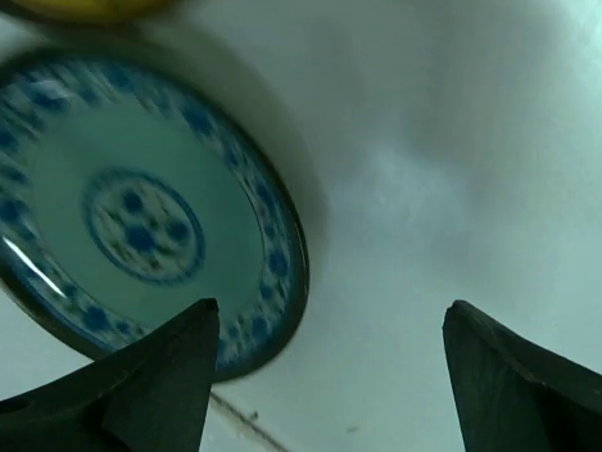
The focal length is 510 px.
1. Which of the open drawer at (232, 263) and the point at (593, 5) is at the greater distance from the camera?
I can't tell, because I don't see any open drawer.
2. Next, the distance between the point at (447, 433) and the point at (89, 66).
20.9 centimeters
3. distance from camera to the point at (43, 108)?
19.7 centimeters
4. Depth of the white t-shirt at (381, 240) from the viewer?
I don't see any white t-shirt in this image.
